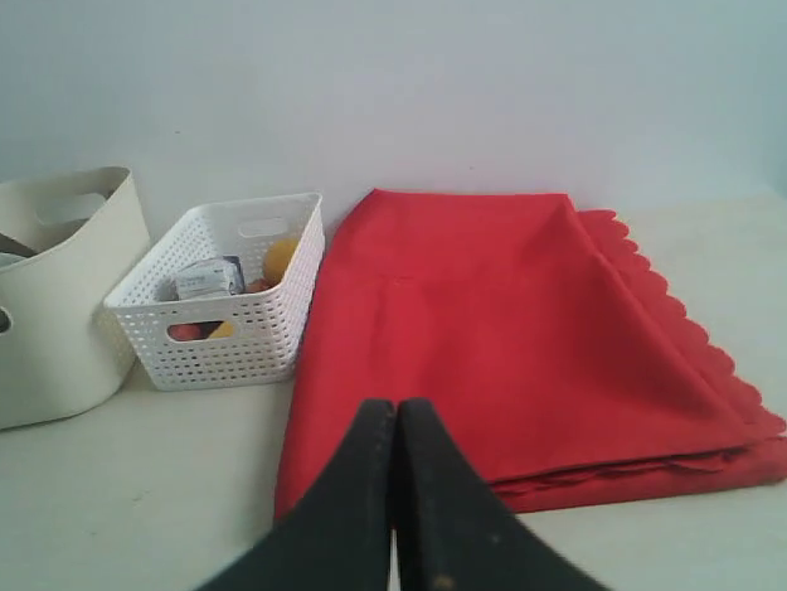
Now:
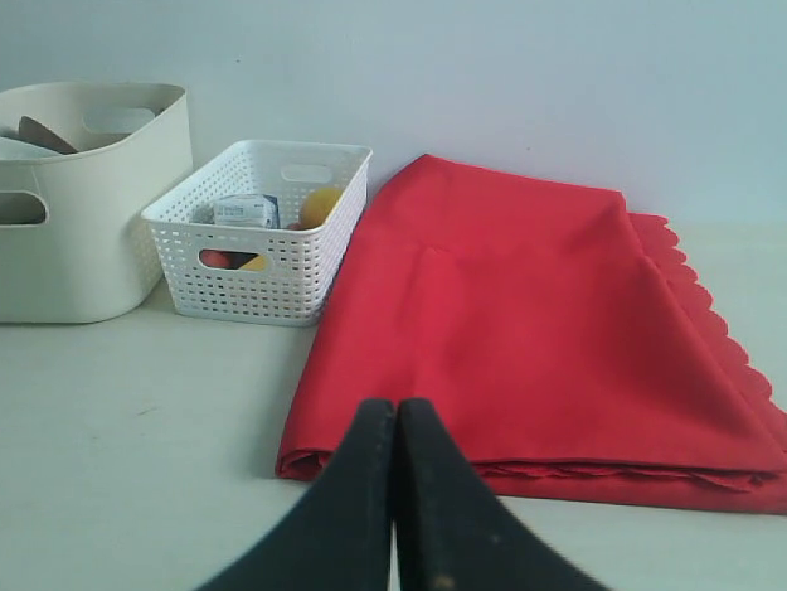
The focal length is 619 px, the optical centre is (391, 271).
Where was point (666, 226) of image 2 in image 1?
[615, 218]
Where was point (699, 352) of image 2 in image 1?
[657, 340]
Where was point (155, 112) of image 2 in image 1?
[105, 195]
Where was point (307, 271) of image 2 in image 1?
[275, 328]
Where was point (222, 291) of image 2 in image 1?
[196, 362]
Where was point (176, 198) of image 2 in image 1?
[137, 278]
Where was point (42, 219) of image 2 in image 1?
[6, 327]
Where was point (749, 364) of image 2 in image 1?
[710, 342]
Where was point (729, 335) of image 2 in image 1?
[688, 317]
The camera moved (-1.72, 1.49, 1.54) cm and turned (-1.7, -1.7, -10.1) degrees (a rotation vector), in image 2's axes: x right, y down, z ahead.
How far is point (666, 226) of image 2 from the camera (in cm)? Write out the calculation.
Same point in image 1: (615, 218)
Lens distortion: small
Corrected for the turn = (615, 218) rotated by (1.7, 1.7, 10.1) degrees = (644, 241)
Shift in x = 644 - 666 = -22 px
Pixels from centre = 644 - 391 = 253 px
Depth = (focal length · move right - pixels from centre · move ahead) / shift = (619 · (-1.72) - 253 · 1.54) / (-22) = (-1064.68 - 389.62) / (-22) = -1454.3 / (-22) = 66.1 cm
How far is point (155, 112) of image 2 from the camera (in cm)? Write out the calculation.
Same point in image 1: (105, 195)
Lens distortion: small
Corrected for the turn = (105, 195) rotated by (1.7, 1.7, 10.1) degrees = (145, 130)
Shift in y = 130 - 112 = 18 px
Pixels from centre = 130 - 271 = -141 px
Depth = (focal length · move down - pixels from centre · move ahead) / shift = (619 · 1.49 - (-141) · 1.54) / 18 = (922.31 - (-217.14)) / 18 = 1139.45 / 18 = 63.3 cm
